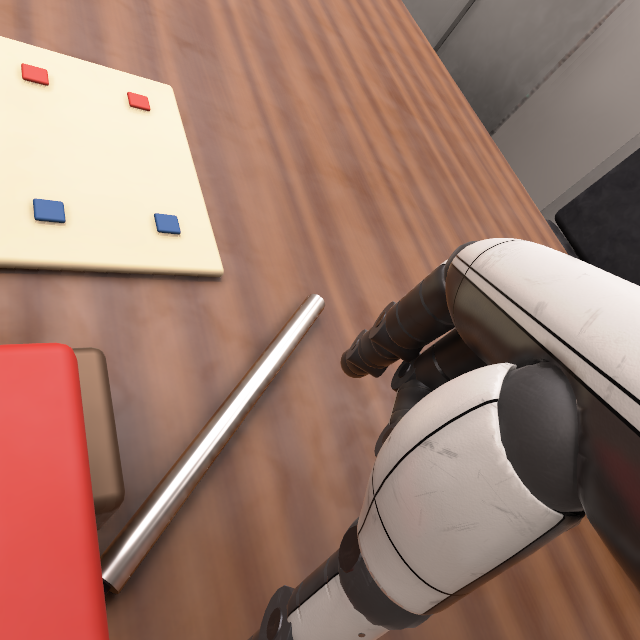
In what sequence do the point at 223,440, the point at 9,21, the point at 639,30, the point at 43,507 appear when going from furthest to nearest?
1. the point at 639,30
2. the point at 9,21
3. the point at 223,440
4. the point at 43,507

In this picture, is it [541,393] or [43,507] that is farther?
[43,507]

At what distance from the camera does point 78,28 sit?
387 millimetres

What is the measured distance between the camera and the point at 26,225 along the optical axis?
26.3 centimetres

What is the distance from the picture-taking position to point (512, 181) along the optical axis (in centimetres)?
75.4

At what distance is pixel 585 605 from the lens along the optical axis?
0.348 m

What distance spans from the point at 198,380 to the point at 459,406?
8.02 inches

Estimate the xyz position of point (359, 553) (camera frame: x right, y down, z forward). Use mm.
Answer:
(11, 65, 128)

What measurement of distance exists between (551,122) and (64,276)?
187.4cm

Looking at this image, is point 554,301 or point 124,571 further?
point 124,571

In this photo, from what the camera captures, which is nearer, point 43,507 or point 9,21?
point 43,507

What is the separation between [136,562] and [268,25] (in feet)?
1.995

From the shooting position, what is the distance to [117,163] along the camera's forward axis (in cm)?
32.2

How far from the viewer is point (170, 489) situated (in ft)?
0.731

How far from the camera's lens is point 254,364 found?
293mm

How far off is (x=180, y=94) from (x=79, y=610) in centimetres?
41.1

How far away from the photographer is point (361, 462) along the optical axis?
308mm

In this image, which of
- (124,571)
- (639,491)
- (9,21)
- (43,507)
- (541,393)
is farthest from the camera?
(9,21)

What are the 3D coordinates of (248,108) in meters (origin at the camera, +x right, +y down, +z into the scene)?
(-0.071, -0.210, 0.459)

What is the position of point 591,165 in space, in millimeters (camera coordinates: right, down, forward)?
(1208, -687, 2054)

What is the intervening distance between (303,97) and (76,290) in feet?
1.232

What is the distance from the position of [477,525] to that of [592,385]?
0.038 meters

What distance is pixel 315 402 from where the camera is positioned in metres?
0.314
